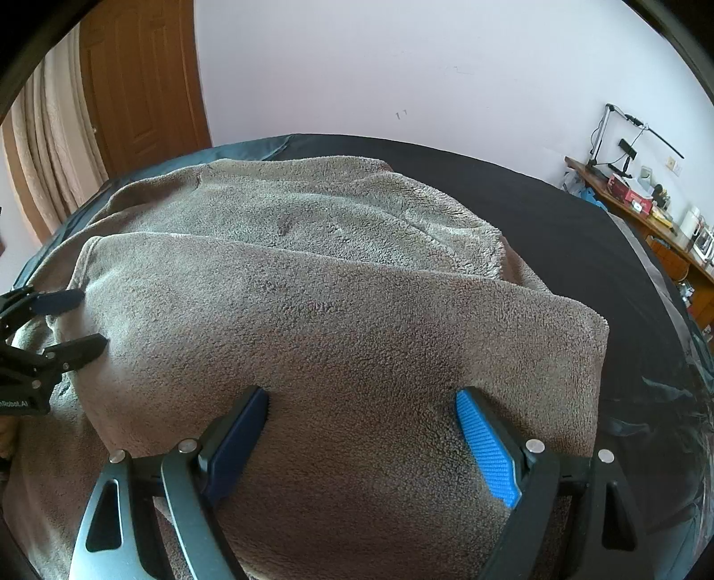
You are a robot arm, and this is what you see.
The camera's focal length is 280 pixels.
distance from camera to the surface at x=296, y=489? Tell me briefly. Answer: Estimated at 0.082 m.
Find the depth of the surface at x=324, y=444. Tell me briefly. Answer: 0.094 m from the camera.
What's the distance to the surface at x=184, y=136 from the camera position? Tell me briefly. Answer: Estimated at 1.140 m.
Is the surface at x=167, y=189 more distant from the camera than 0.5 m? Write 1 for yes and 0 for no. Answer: 0
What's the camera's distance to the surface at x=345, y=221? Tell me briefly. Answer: 0.188 m or so.
